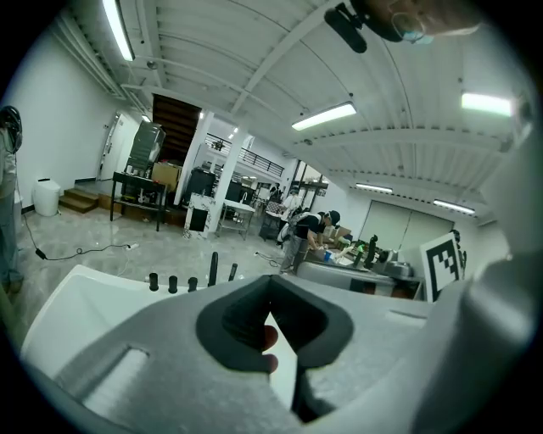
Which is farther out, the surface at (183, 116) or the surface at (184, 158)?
the surface at (184, 158)
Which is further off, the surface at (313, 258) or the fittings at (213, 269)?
the surface at (313, 258)
